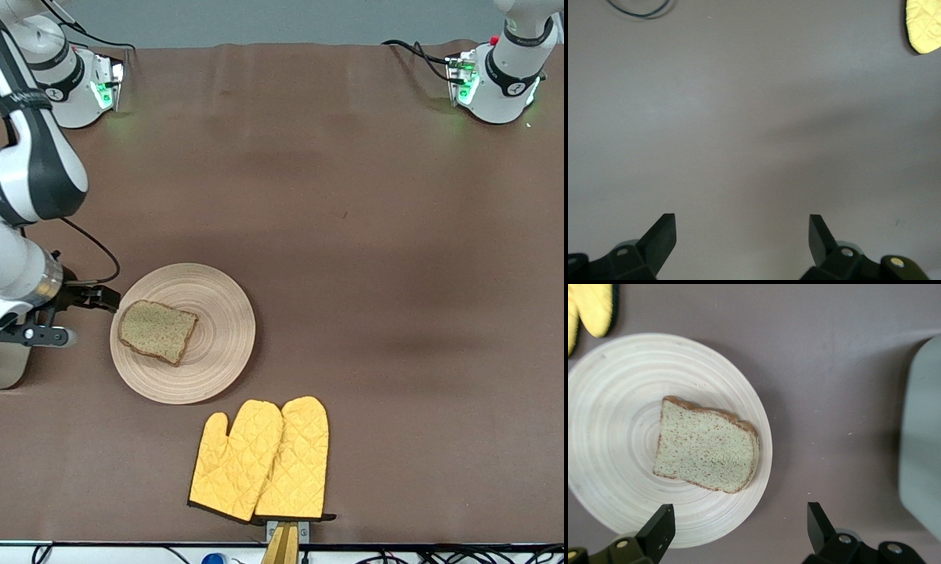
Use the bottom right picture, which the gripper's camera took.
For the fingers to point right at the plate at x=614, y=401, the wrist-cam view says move up.
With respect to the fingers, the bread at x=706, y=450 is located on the left.
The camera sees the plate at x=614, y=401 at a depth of 31.4cm.
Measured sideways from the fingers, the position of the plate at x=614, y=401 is 18.5cm to the left.
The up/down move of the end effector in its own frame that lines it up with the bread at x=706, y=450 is 0.8cm up.
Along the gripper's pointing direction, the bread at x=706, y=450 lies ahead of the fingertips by 14.7cm.
